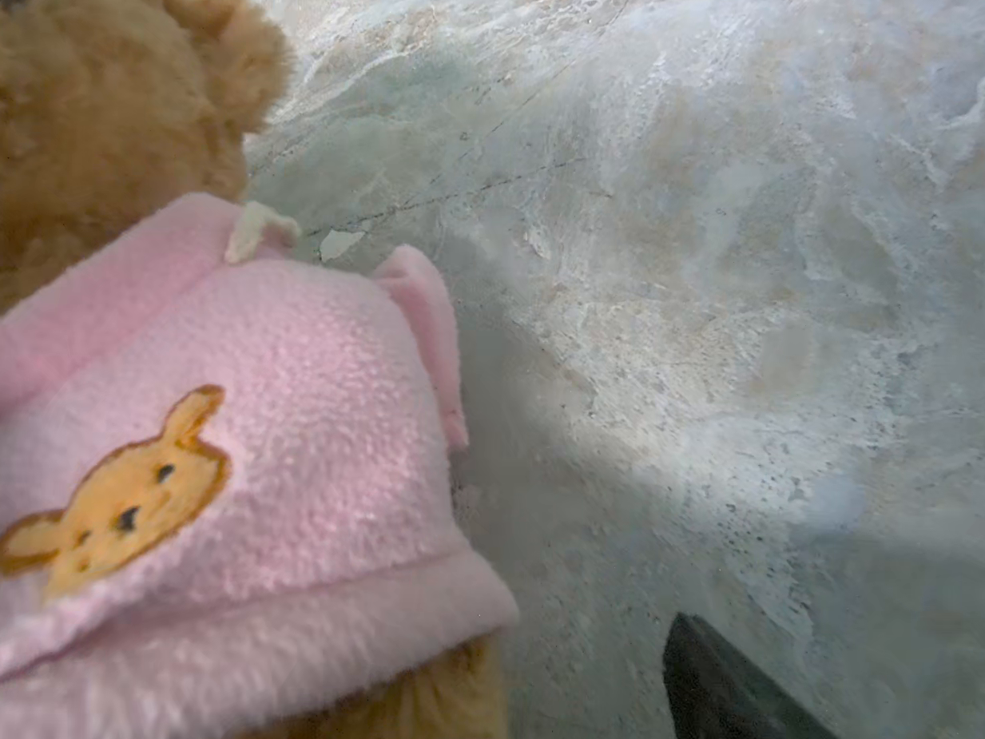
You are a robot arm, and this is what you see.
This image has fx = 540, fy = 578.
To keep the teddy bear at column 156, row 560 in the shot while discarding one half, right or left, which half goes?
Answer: right
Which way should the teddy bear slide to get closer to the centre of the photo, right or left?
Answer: right
